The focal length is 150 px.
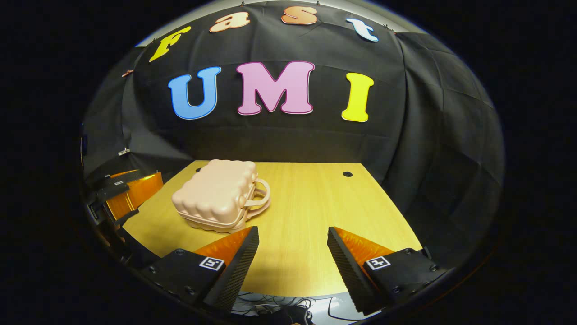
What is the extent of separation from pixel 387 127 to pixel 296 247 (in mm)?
853

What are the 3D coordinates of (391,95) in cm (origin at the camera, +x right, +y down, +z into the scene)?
(59.7, -46.6, 58.2)

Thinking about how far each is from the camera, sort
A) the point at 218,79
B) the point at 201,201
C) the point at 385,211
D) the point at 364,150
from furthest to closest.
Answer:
the point at 364,150
the point at 218,79
the point at 385,211
the point at 201,201

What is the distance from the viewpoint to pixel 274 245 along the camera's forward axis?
1.180ft

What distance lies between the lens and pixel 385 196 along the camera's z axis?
54.9 cm

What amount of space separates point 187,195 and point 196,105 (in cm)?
53.7

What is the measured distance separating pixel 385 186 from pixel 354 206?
0.589 meters

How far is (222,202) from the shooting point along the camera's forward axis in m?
0.346

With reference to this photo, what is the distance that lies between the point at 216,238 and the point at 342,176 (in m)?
0.658

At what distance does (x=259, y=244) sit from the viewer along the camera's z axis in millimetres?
361

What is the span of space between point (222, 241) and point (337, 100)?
75.1cm

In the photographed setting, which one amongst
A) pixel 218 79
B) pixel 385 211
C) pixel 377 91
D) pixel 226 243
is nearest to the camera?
pixel 226 243

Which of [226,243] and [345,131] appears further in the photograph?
[345,131]

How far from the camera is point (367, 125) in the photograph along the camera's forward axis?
2.292ft

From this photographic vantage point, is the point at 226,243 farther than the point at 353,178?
No

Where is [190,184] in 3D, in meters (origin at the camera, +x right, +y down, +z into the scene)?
(-0.333, 0.069, 0.403)

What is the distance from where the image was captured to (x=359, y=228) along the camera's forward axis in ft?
1.337

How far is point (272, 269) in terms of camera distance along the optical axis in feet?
0.933

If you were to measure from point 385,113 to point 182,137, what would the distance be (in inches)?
48.25

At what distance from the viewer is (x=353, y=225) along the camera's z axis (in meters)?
0.423

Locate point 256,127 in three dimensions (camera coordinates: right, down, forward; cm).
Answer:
(-16.3, -22.7, 70.3)

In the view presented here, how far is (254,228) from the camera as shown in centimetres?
14.2
